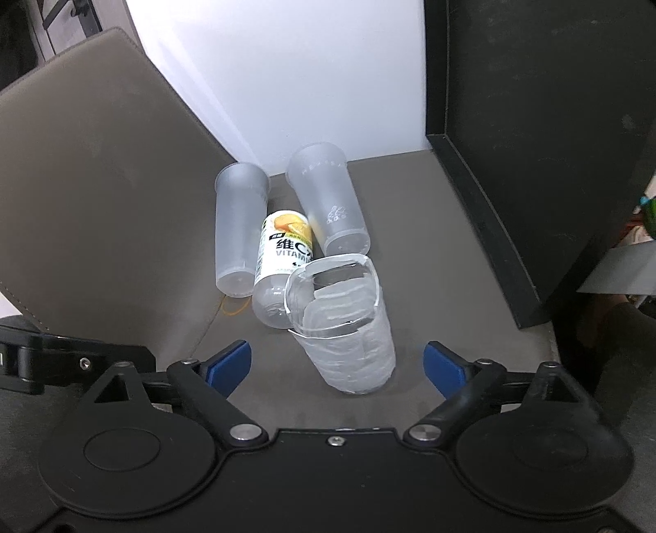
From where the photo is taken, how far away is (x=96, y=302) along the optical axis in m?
0.25

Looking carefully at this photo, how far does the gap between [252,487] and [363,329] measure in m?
0.14

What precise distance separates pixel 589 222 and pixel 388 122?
0.37m

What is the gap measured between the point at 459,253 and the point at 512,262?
0.06 metres

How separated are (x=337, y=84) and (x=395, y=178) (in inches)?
7.00

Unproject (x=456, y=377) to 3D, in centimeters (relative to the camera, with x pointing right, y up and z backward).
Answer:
(4.3, -3.8, -10.0)

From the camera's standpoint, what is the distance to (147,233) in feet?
1.07

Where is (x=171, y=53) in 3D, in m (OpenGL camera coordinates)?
(-0.286, 0.377, -0.370)

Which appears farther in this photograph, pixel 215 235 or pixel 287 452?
pixel 215 235

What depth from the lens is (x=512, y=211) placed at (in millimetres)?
286

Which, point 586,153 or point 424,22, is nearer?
point 586,153

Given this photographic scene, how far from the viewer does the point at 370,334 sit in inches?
7.11

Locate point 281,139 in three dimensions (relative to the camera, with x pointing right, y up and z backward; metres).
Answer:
(-0.098, 0.238, -0.506)

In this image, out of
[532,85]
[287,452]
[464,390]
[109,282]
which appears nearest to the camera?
[287,452]

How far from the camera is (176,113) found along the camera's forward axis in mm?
382

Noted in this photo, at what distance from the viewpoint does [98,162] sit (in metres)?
0.27

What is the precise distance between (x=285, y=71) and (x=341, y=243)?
0.31 metres

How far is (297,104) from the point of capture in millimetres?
449

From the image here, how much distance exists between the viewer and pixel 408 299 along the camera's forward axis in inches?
11.67

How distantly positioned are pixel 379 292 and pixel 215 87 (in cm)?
47.3

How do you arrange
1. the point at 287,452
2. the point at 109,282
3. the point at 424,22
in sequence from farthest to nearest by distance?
the point at 424,22, the point at 109,282, the point at 287,452

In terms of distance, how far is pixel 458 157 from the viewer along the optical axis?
0.40 metres
